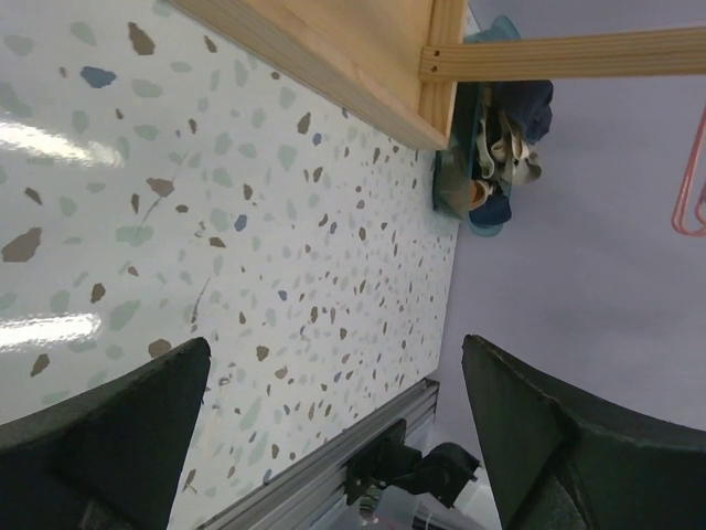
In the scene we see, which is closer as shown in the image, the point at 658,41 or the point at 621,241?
the point at 658,41

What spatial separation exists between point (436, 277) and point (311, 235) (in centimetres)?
44.3

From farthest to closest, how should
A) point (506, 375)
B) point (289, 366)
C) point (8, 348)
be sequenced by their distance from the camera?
point (289, 366) → point (8, 348) → point (506, 375)

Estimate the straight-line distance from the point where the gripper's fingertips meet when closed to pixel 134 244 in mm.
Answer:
194

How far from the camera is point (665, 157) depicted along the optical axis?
2.494 feet

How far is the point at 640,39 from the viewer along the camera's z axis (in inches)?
18.65

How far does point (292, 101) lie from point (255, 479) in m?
0.369

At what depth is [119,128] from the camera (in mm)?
258

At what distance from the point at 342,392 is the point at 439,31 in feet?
1.723

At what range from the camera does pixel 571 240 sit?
2.731 ft

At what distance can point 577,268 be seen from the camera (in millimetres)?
828

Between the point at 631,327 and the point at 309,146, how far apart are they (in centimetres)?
70.0

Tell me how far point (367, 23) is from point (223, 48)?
22.3 cm

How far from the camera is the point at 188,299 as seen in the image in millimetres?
323

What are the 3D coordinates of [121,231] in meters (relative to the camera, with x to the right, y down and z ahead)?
(-0.150, -0.024, 0.269)

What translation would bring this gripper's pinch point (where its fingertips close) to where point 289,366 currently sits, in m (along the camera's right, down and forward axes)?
(-0.066, 0.078, 0.303)

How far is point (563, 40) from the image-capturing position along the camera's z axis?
0.524m

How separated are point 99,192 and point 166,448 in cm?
19.9

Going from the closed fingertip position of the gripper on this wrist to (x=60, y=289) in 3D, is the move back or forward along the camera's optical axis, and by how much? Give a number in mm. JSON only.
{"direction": "forward", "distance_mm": 94}

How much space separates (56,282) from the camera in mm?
240

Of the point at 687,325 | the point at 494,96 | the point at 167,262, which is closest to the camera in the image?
the point at 167,262

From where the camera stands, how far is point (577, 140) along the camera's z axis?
824mm

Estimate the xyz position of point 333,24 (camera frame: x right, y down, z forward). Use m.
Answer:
(-0.026, -0.240, 0.421)

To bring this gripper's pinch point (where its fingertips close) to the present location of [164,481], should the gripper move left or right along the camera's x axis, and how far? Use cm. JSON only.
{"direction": "left", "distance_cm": 4.3}

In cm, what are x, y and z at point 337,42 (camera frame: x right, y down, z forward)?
(-2.3, -22.8, 43.1)

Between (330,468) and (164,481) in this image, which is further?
(330,468)

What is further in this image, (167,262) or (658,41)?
(658,41)
